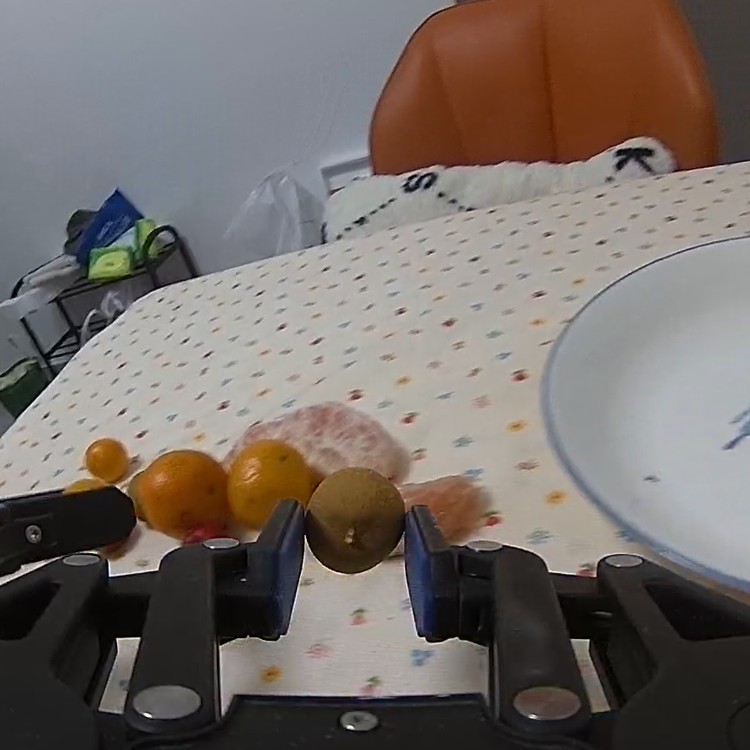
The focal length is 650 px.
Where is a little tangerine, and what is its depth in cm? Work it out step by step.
Position in the image: (270, 472)
Edge pixels: (228, 499), (305, 461)
Apparent size = √((305 - 228)² + (499 - 461)²) = 86 px
True size ≈ 3.6 cm
Depth = focal length × true size / apparent size = 650 × 3.6 / 86 = 27.2 cm
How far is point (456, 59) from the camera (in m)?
0.81
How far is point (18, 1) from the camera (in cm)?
162.7
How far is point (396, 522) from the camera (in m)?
0.14
